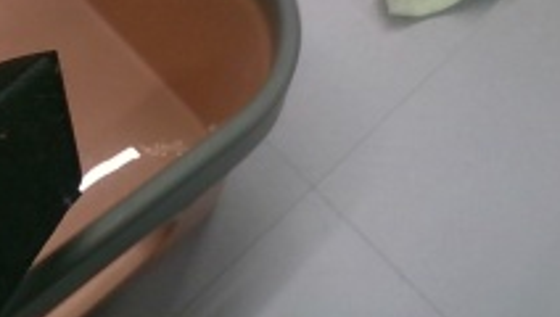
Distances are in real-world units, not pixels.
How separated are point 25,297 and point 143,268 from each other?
10.7cm

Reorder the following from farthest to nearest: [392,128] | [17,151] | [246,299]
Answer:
[392,128] → [246,299] → [17,151]

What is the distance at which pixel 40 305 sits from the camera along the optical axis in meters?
0.082

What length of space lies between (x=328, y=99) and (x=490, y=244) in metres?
0.082

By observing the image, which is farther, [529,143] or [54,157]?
[529,143]

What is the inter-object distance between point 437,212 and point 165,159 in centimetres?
10.1

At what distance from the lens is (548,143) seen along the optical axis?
23.6 centimetres

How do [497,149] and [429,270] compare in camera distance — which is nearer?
[429,270]

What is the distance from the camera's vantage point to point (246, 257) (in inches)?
7.61

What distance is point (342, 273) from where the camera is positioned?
197 millimetres

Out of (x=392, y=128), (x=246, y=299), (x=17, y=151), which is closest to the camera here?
(x=17, y=151)

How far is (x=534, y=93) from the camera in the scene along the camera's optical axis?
0.246 meters

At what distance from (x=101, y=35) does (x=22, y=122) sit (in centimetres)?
14.6

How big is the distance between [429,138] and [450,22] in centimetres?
6.3

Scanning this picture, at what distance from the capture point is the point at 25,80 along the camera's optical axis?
0.080 metres

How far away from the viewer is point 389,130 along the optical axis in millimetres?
224

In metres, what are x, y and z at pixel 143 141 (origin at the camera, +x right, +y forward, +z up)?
(-0.047, 0.202, 0.006)

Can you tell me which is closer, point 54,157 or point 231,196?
point 54,157

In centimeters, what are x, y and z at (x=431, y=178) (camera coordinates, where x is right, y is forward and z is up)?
(5.9, 21.8, -0.7)

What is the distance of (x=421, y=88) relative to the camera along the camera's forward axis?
235 millimetres

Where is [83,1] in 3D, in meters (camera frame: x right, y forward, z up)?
(-0.074, 0.219, 0.060)

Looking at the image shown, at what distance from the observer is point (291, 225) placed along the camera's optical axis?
201 millimetres

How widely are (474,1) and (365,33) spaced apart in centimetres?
6.2
